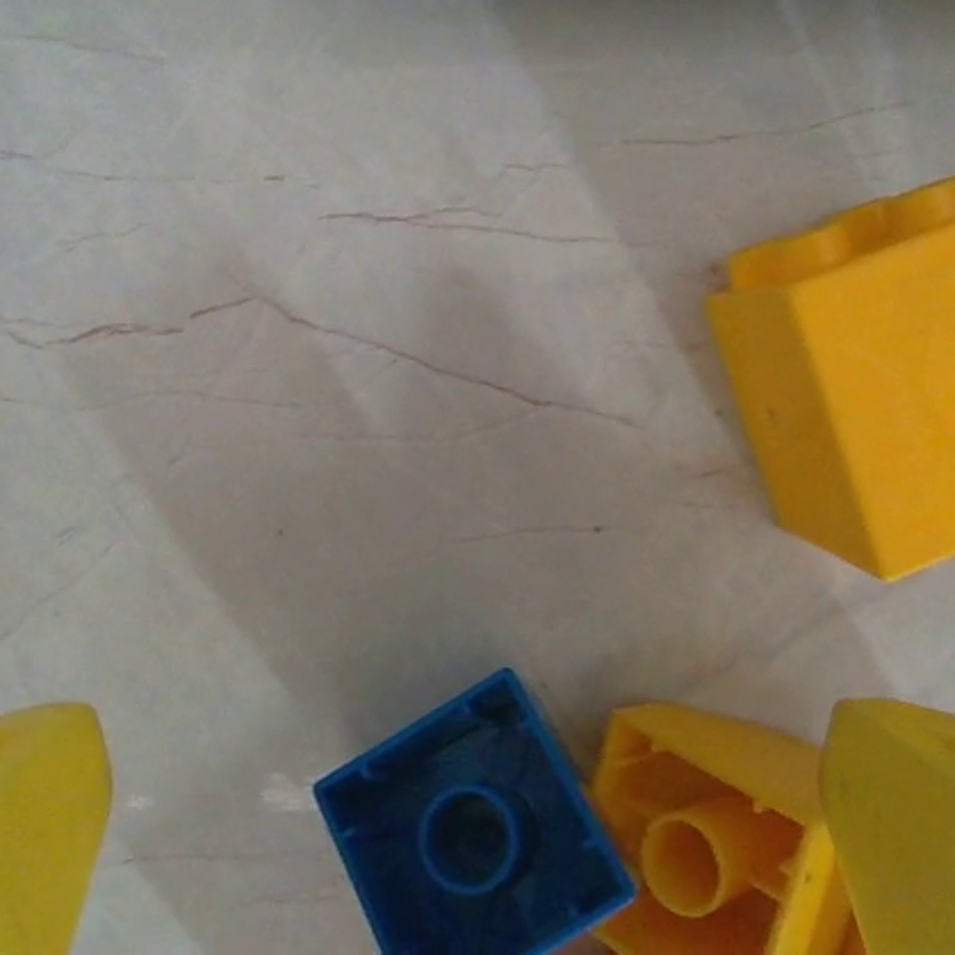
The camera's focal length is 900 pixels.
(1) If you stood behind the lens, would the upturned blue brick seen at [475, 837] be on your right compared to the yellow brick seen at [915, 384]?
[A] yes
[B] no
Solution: B
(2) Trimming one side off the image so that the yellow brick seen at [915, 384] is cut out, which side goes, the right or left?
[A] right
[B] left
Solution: A
